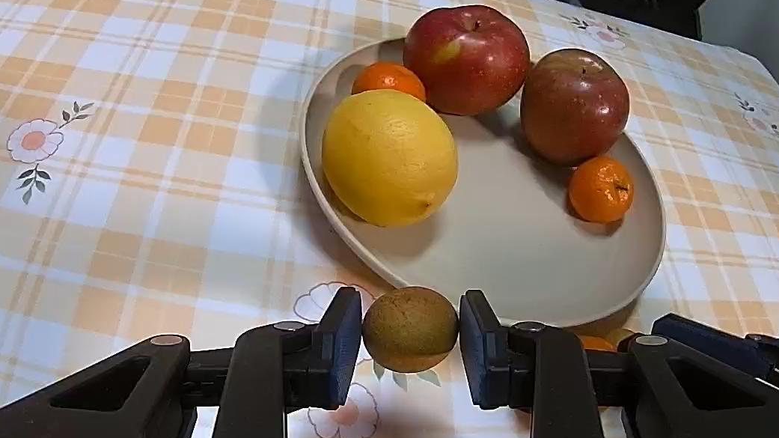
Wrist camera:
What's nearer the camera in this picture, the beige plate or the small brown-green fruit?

The small brown-green fruit.

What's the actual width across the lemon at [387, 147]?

Approximately 56 millimetres.

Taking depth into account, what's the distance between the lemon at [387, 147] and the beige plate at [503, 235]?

Approximately 84 millimetres.

